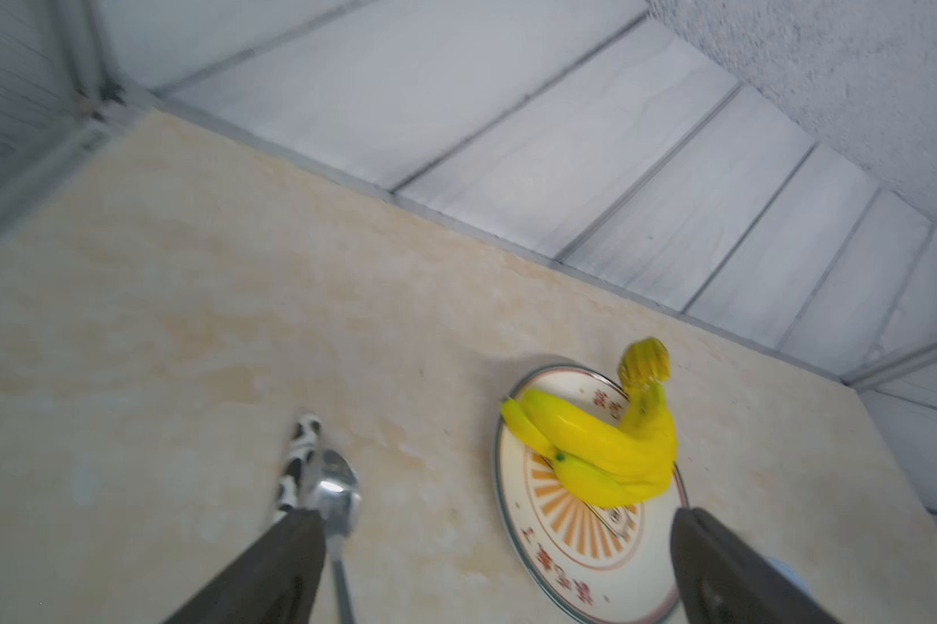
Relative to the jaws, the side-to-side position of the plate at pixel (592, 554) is 8.3 cm to the right.
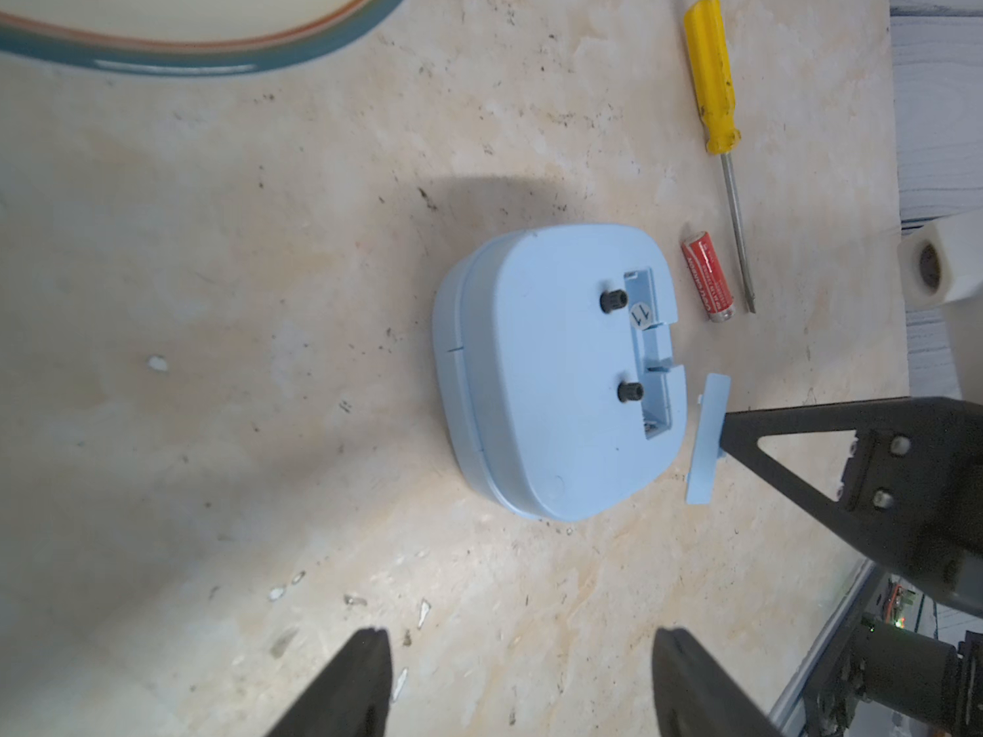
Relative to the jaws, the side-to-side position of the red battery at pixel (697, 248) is 9.8 cm to the right.
